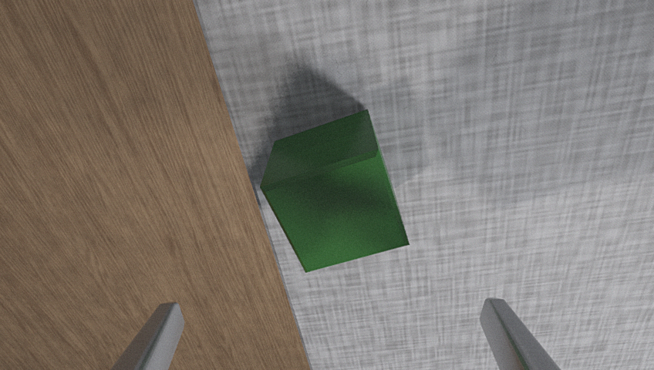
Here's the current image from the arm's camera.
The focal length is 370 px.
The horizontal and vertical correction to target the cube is 0.1 cm to the right and 4.0 cm up.
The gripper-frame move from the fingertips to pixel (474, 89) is 5.3 cm to the right, 6.1 cm up and 5.0 cm forward.
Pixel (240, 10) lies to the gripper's left.
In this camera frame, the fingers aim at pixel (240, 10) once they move up.
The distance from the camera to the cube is 11.4 cm.
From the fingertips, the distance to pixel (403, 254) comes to 6.3 cm.
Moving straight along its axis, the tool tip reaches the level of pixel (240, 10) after 5.1 cm.
